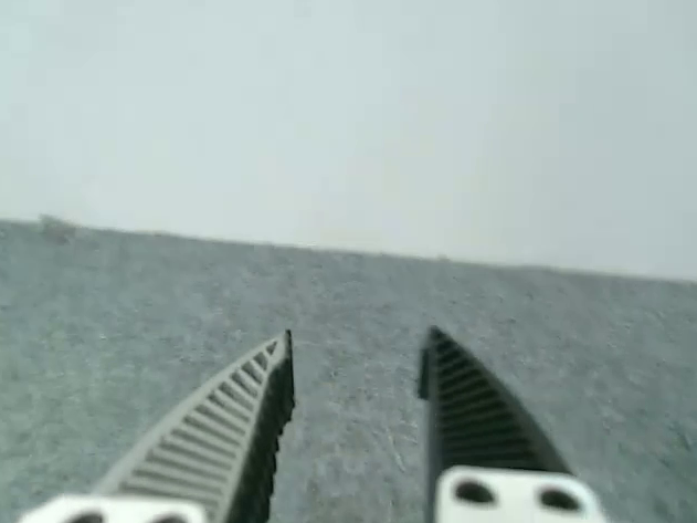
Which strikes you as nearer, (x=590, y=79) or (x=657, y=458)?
(x=657, y=458)

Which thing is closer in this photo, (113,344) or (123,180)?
(113,344)

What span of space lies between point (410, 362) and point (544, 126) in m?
0.25

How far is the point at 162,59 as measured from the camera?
0.40m

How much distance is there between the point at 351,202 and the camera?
497mm

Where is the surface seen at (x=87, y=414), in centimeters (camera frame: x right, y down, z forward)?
(-16.0, 9.4, 30.6)

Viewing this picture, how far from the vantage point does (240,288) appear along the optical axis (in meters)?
0.41

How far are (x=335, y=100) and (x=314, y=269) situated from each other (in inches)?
5.86

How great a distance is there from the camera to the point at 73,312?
0.37m

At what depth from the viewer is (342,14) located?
395mm

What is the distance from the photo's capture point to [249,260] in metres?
0.44

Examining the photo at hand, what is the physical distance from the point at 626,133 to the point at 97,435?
49.1cm

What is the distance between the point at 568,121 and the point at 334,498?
374 mm

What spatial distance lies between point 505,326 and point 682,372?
149mm

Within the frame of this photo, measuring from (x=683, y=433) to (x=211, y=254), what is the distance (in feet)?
1.30

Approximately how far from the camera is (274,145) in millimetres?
456

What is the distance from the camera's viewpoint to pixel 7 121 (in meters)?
0.42

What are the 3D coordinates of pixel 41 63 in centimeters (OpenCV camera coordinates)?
(-24.3, -15.6, 39.6)

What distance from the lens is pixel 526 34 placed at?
0.41m

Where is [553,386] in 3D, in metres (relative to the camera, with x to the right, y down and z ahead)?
(0.157, 0.095, 0.382)
